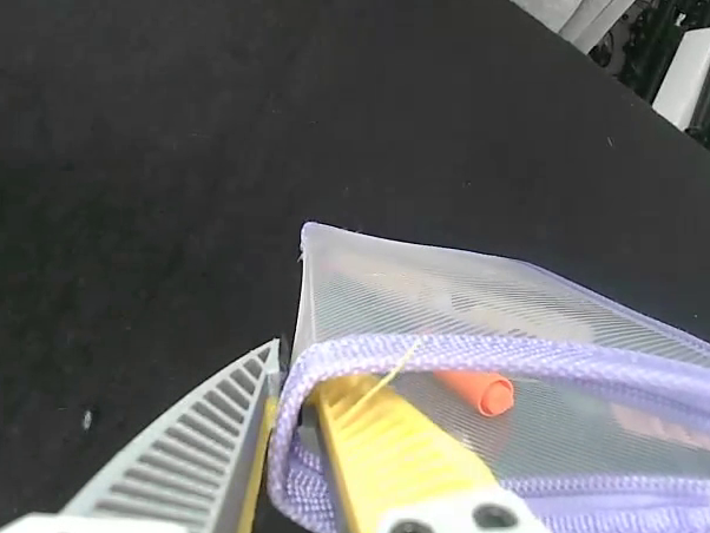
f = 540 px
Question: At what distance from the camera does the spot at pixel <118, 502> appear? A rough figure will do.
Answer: Roughly 8 centimeters from the viewpoint.

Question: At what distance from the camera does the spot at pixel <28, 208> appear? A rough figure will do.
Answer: Roughly 26 centimeters from the viewpoint.

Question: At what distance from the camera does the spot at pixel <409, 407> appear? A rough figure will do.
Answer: Roughly 10 centimeters from the viewpoint.

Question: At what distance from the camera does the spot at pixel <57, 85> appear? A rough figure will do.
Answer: Roughly 26 centimeters from the viewpoint.

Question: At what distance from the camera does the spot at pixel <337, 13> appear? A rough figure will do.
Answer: Roughly 30 centimeters from the viewpoint.

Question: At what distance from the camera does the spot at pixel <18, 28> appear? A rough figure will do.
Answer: Roughly 26 centimeters from the viewpoint.

